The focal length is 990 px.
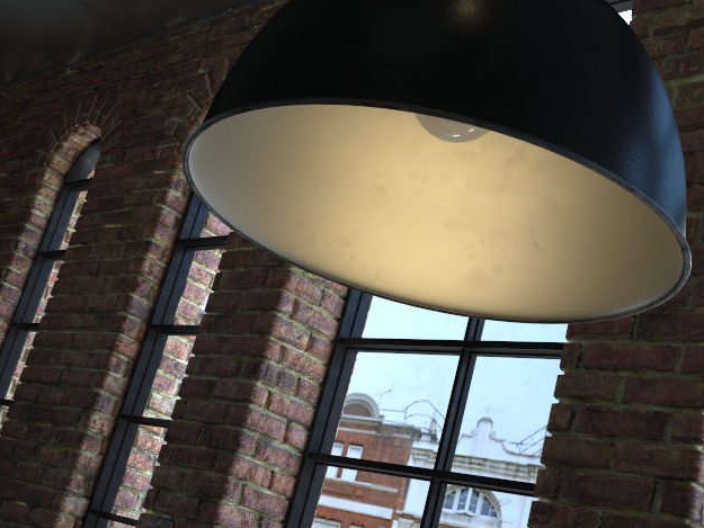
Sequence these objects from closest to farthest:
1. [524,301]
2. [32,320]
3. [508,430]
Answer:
1. [524,301]
2. [508,430]
3. [32,320]

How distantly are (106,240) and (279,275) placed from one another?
3.20 feet

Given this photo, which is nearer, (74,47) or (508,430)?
(508,430)

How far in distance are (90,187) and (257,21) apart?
0.90 m

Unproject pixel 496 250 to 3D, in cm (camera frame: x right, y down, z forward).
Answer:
(18, -2, 128)

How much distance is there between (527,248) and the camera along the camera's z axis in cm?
126

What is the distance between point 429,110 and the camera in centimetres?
80

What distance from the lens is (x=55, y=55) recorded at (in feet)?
13.9

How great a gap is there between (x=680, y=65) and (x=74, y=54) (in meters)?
2.78

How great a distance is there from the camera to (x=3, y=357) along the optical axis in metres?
3.85

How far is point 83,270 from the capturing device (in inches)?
137

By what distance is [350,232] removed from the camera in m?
1.29

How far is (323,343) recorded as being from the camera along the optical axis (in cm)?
283

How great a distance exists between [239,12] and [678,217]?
2792mm

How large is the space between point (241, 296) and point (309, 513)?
2.10 ft

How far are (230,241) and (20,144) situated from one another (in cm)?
175

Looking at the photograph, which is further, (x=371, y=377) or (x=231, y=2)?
(x=231, y=2)

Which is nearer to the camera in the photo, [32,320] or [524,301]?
[524,301]

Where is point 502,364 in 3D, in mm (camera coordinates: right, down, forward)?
(377, 252, 2508)

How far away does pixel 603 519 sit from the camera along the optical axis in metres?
1.86

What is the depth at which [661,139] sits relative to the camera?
904mm

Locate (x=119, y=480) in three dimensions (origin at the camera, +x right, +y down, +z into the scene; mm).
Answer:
(-732, 683, 3084)

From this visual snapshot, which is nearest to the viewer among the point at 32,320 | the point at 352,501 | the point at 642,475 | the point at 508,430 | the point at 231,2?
the point at 642,475
